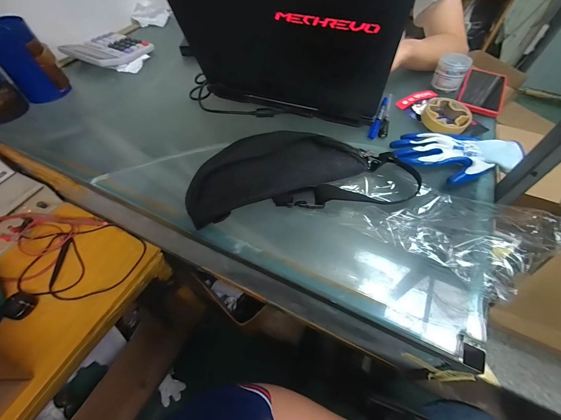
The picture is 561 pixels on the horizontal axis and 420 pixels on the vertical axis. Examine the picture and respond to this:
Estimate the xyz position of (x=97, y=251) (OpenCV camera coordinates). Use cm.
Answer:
(-38.8, 8.9, 54.8)

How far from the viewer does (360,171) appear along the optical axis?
16.43 inches

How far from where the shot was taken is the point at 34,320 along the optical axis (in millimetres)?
480

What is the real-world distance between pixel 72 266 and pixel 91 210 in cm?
12.7

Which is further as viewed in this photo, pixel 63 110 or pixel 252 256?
pixel 63 110

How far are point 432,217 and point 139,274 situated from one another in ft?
1.807

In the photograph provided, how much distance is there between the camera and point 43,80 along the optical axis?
0.542 metres

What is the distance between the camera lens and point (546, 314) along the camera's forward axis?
36.17 inches

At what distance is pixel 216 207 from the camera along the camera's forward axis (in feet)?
1.241

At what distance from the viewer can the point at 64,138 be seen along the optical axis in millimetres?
644

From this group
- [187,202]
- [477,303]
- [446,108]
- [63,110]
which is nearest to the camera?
[477,303]

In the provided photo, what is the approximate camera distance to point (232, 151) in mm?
429

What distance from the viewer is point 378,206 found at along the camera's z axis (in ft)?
1.274

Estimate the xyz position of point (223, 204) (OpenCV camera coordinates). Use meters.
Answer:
(-0.083, -0.008, 0.379)

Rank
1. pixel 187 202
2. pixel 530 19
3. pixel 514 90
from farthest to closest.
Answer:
pixel 530 19 → pixel 514 90 → pixel 187 202

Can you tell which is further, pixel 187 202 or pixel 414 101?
pixel 414 101

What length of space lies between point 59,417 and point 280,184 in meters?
0.872

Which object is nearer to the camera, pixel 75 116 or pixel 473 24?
pixel 75 116

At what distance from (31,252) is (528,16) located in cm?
262.3

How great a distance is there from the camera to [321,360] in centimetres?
93.9

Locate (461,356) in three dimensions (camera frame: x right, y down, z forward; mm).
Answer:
(199, 162, 285)

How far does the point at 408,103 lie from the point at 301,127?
229 mm

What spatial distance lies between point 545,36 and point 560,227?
2.213 meters
